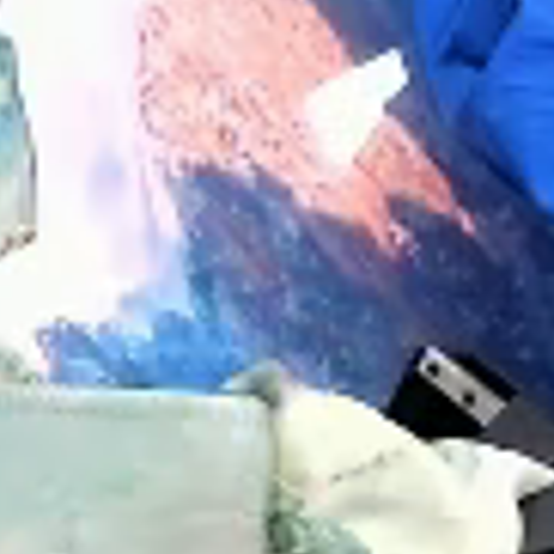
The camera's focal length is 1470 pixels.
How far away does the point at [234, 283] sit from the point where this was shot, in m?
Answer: I'd estimate 0.745 metres.
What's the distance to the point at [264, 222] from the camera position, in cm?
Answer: The camera is 77.1 centimetres from the point at [264, 222].
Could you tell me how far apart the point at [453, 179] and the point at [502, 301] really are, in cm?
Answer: Around 7.9 centimetres, point to point.
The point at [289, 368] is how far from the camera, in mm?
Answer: I'd estimate 732 millimetres.
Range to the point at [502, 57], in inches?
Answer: Maybe 31.1 inches.
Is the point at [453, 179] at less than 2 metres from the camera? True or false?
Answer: True
